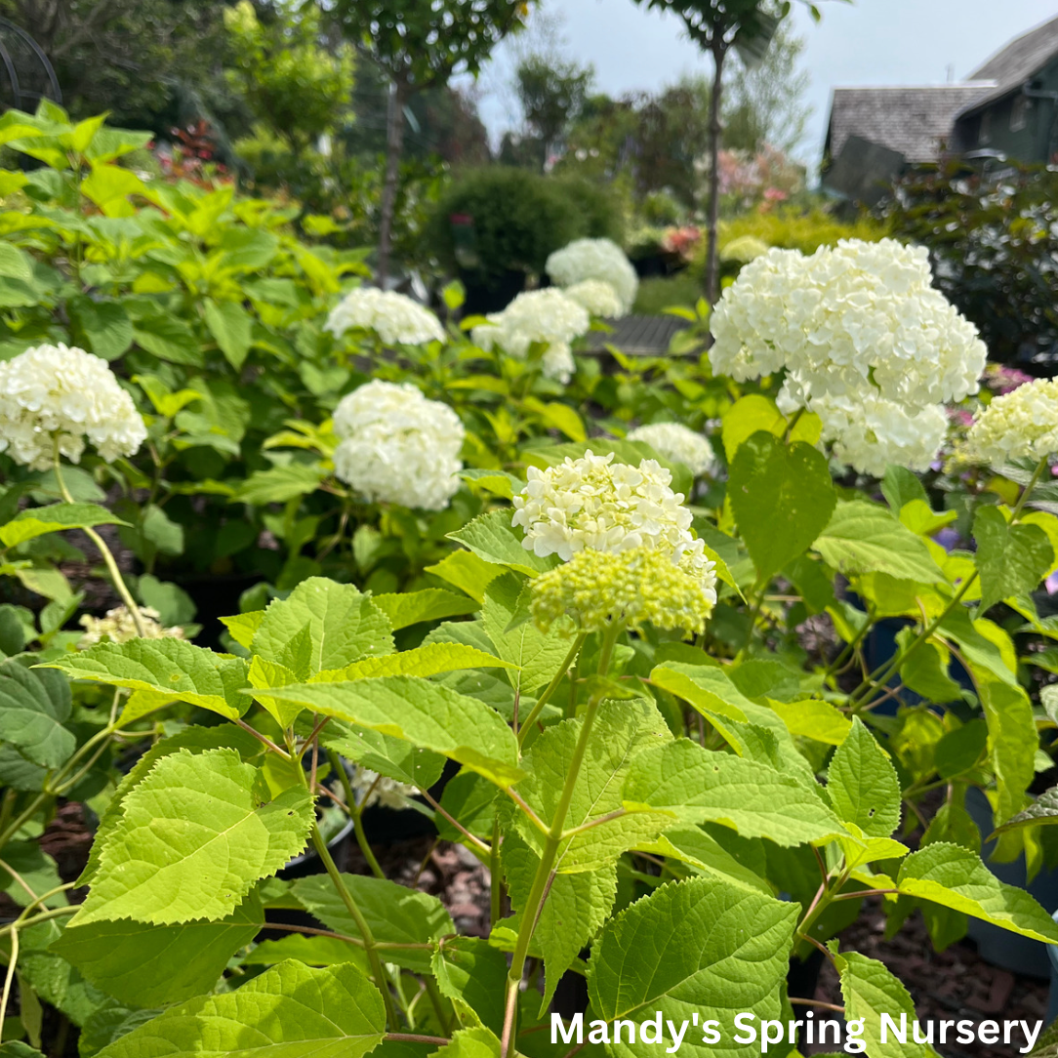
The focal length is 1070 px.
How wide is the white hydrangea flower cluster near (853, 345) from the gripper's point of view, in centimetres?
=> Roughly 17.6 centimetres
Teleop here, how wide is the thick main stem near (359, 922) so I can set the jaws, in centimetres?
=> Roughly 0.5 centimetres
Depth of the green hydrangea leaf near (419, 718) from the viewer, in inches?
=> Roughly 17.3 inches
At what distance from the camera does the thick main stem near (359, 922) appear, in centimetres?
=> Roughly 53.0 centimetres
